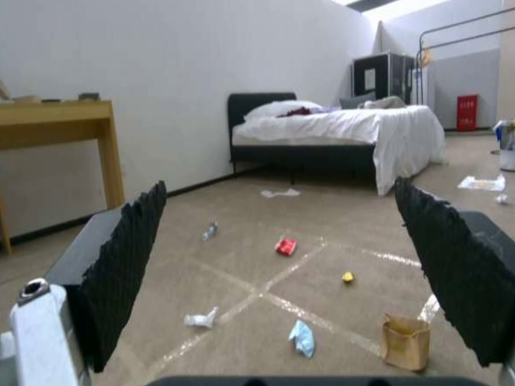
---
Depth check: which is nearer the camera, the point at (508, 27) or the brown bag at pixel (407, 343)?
The brown bag at pixel (407, 343).
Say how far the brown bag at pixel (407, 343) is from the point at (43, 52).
~290cm.
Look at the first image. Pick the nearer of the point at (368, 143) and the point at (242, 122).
The point at (368, 143).
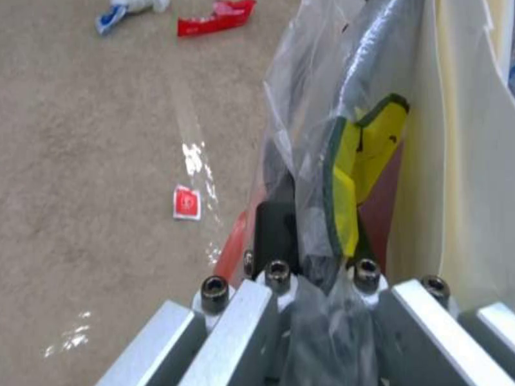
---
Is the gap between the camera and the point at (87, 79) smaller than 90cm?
Yes.
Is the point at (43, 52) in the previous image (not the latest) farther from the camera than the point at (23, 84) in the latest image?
Yes.
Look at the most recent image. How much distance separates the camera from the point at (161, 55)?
~75cm.
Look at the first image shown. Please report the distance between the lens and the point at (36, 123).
~197cm.
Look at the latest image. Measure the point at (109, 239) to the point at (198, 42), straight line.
~44cm.
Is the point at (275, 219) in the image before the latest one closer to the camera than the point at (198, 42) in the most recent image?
No.
